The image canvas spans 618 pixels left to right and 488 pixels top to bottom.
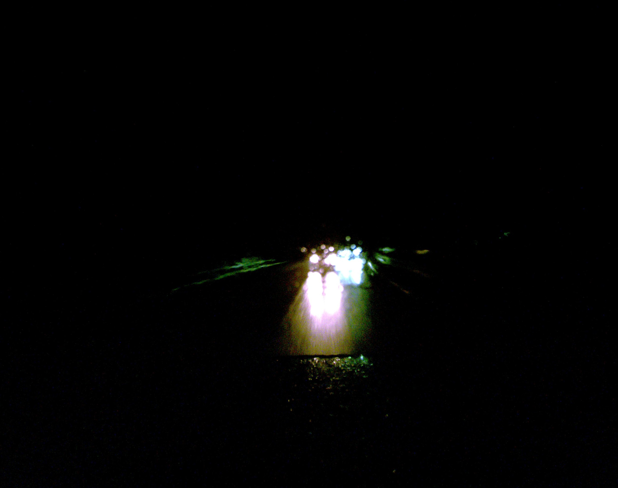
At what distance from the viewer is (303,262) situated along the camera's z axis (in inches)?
844

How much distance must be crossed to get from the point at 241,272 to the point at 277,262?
6.90 meters

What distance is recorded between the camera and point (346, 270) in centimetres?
1480

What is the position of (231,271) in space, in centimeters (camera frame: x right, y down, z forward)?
(-525, 166, 1448)

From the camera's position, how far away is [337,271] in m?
14.1

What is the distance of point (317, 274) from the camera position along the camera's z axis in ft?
43.6

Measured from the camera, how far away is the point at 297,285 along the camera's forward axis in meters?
8.96

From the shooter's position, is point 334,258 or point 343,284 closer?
point 343,284

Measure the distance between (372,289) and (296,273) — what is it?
5.57 meters

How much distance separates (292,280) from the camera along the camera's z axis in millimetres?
10415

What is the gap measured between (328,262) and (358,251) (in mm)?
14341

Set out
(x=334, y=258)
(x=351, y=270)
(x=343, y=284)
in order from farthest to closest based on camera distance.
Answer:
(x=334, y=258), (x=351, y=270), (x=343, y=284)

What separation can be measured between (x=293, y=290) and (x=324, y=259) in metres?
7.53

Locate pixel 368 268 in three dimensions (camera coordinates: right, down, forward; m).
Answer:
(4.04, 1.53, 14.92)

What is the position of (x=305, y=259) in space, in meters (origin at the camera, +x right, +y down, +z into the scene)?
(-0.59, 1.56, 25.88)

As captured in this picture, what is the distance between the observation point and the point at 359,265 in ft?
56.4

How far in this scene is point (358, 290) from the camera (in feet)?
27.6

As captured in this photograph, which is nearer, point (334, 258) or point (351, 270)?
point (351, 270)

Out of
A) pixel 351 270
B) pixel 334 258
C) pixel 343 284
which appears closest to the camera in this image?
pixel 343 284

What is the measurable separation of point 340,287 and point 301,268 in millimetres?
6775

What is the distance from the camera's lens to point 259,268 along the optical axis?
16.2 m

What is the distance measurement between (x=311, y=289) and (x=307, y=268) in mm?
6346
